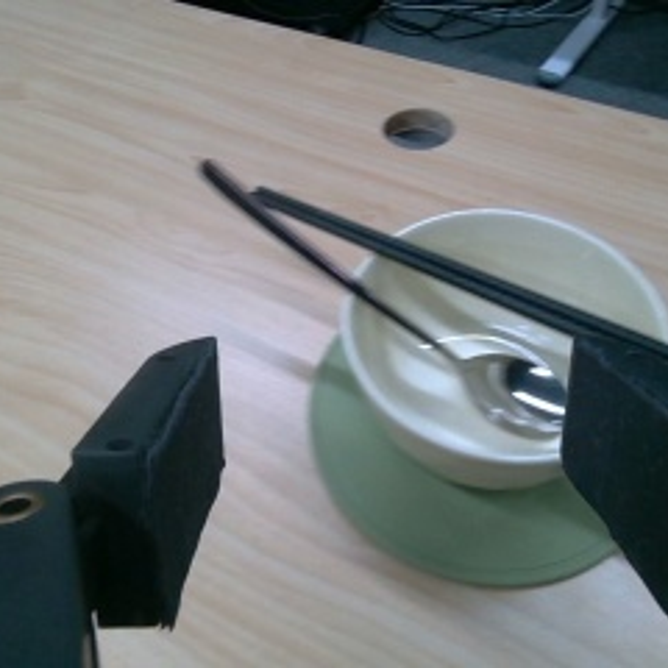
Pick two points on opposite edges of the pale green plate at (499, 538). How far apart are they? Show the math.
Real span ≈ 12.5 cm
Edges: (313, 418), (571, 572)
Apparent span = sqrt((571 - 313)^2 + (572 - 418)^2) = 300 px
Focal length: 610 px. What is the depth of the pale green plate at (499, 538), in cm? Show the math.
Depth = focal length * real span / apparent span = 610 * 12.5 / 300 = 25.4 cm
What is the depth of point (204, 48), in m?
0.51
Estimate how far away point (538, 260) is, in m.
0.27
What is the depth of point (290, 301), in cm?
33.2
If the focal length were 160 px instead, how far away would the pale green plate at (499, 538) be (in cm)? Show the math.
Depth = focal length * real span / apparent span = 160 * 12.5 / 300 = 6.7 cm
